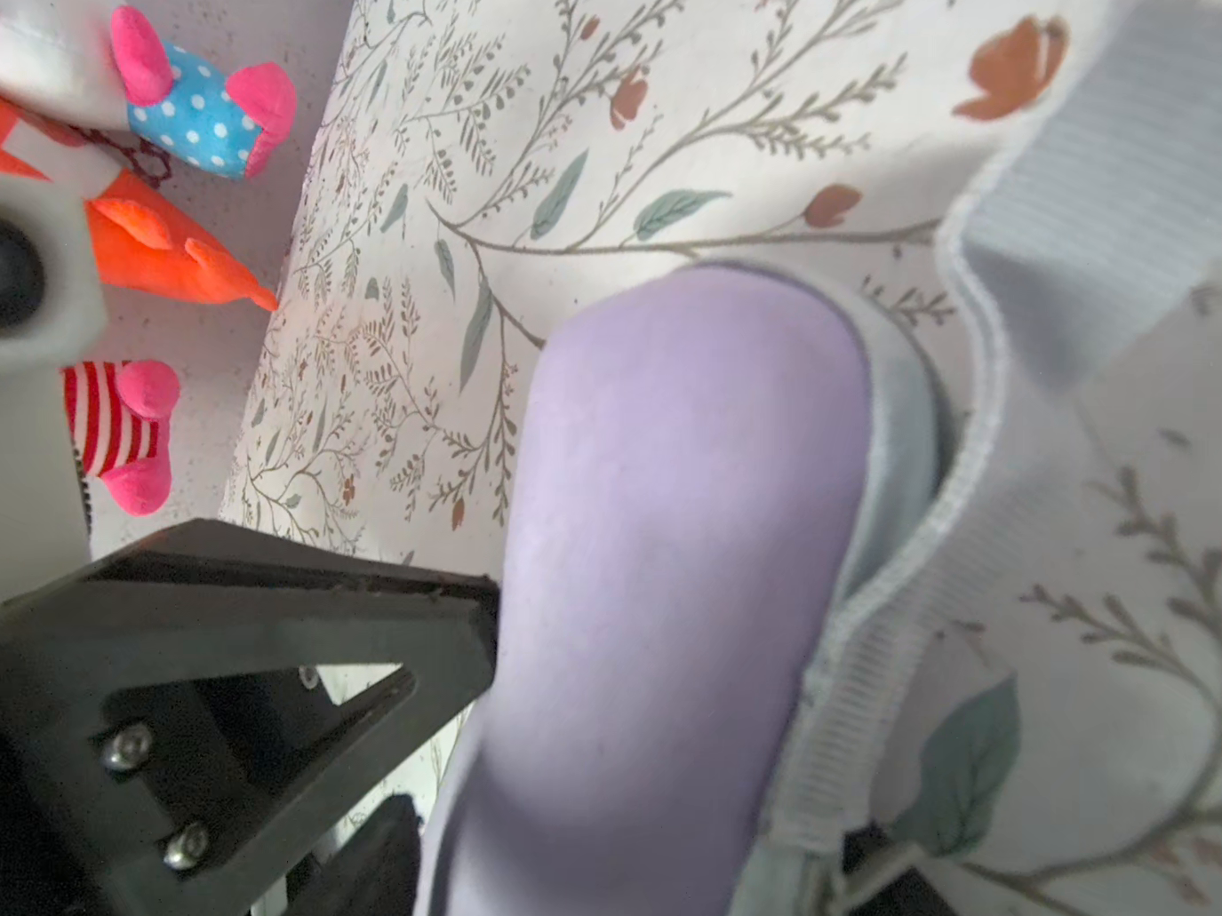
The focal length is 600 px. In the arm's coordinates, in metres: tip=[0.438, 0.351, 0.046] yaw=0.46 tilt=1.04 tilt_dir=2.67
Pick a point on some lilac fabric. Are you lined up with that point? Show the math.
Lilac fabric: pixel (691, 473)
Spot straight below the gripper: (726, 811)
Error right in the picture ~ 0.029 m, ignoring height (the point only appears left of the landing spot because of the viewpoint)
Error up in the picture ~ 0.046 m
Picture right, in the arm's axes = (cos(yaw), sin(yaw)) = (cos(0.46), sin(0.46)) = (0.896, 0.444)
Picture up, in the arm's axes = (-sin(yaw), cos(yaw)) = (-0.444, 0.896)
Move = error right * picture right + error up * picture up = 0.029 * (0.896, 0.444) + 0.046 * (-0.444, 0.896) = (0.006, 0.054) m
Target = tip + move = (0.438, 0.351) + (0.006, 0.054) = (0.444, 0.405) m
Length of the move = sqrt(0.006**2 + 0.054**2) = 0.054 m
Lined up (within 0.02 m)? 0.054 >= 0.02, so no
